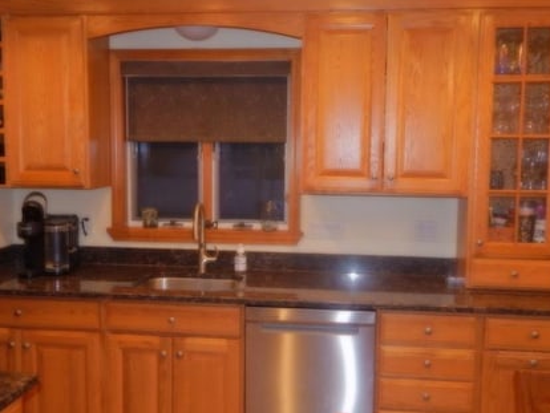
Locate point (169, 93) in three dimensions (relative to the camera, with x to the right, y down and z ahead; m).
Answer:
(-0.58, -0.63, 3.30)

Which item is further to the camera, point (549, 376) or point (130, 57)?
point (130, 57)

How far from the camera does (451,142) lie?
2.77 meters

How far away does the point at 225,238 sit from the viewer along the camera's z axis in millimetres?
3318

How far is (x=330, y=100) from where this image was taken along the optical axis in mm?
2833

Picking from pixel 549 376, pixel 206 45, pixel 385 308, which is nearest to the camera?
pixel 549 376

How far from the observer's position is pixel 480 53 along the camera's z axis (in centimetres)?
273

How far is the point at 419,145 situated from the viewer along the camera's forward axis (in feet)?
9.17

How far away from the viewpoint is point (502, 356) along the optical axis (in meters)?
2.56

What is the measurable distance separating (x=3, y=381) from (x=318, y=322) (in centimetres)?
134

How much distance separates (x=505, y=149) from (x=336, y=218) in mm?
935

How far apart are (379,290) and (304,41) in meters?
1.24

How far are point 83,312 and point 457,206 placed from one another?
1.96 meters

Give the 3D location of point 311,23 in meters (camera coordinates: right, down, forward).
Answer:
(0.17, -0.87, 2.82)

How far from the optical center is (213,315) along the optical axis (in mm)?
2694

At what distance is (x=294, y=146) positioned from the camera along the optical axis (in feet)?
10.6

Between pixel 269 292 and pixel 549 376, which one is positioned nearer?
pixel 549 376

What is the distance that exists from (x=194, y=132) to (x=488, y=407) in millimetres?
2023

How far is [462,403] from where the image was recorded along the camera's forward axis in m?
2.60

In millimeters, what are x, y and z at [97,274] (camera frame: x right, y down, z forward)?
(-936, 358, 3146)

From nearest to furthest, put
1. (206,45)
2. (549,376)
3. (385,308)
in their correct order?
(549,376)
(385,308)
(206,45)

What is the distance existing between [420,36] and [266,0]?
0.75m

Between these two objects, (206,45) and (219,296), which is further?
(206,45)
